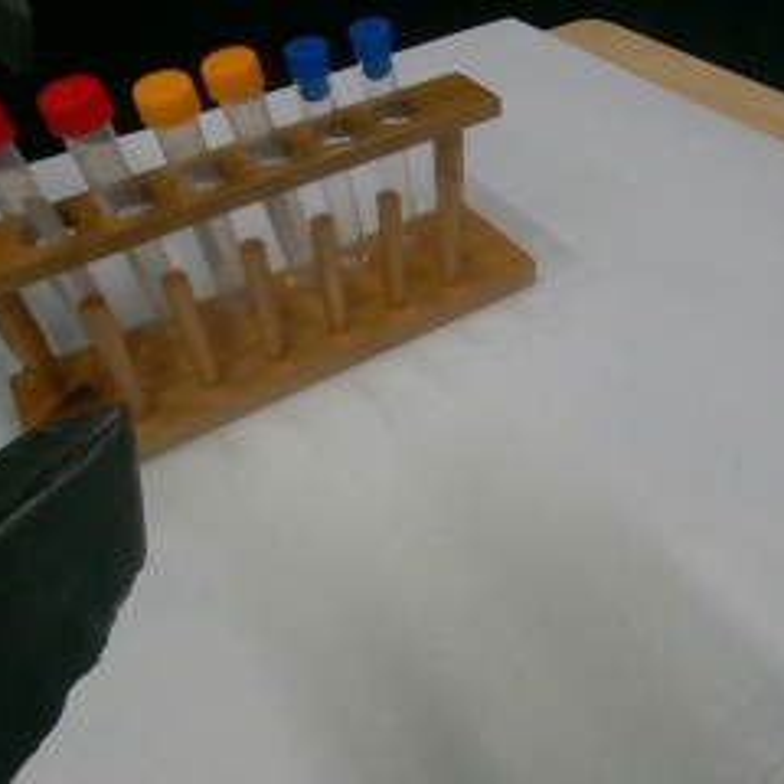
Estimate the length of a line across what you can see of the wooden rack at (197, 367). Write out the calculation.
True size ≈ 8.8 cm
Edge pixels: (210, 192), (278, 396)
Size in the image = √((278 - 210)² + (396 - 192)²) = 215 px
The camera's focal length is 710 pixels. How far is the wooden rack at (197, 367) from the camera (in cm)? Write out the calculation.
Distance = focal length × true size / size in the image = 710 × 8.8 / 215 = 29.1 cm
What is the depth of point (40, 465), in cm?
7.0
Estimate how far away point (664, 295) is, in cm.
34.8
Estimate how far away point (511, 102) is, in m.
0.497
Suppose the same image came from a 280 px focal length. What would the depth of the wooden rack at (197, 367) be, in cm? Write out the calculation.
Distance = focal length × true size / size in the image = 280 × 8.8 / 215 = 11.5 cm
